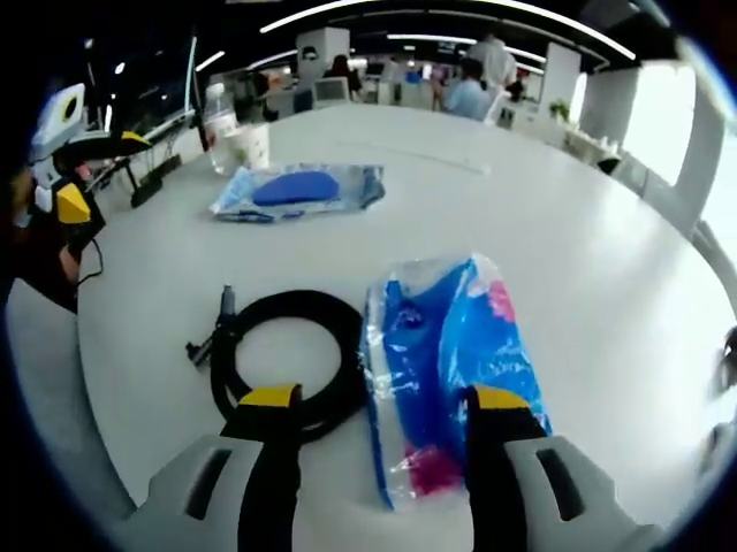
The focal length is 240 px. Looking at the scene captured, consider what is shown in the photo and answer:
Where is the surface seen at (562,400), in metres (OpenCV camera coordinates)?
(0.122, 0.081, 0.113)

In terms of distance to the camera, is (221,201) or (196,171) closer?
(221,201)

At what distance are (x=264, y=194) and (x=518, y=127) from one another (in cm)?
296.2

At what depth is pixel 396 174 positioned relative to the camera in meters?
0.316

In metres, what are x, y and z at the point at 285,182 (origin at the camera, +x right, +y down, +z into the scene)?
(-0.120, -0.124, 0.275)

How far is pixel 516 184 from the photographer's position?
323 millimetres

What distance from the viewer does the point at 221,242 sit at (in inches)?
8.52

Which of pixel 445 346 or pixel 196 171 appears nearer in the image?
pixel 445 346

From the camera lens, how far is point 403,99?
355.9cm

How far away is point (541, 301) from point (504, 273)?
1.64 inches

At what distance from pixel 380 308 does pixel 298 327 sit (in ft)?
0.201

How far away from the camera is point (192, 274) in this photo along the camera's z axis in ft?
0.606

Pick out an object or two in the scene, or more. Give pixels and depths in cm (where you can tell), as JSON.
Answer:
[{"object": "cable", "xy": [289, 361]}, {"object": "packet", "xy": [447, 352], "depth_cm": 11.6}]

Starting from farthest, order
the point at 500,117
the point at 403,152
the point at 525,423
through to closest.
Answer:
the point at 500,117
the point at 403,152
the point at 525,423

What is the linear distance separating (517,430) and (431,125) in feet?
2.299

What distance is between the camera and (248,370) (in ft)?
0.427

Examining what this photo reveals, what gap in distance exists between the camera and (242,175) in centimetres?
28.1

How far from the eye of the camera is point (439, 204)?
0.861 feet
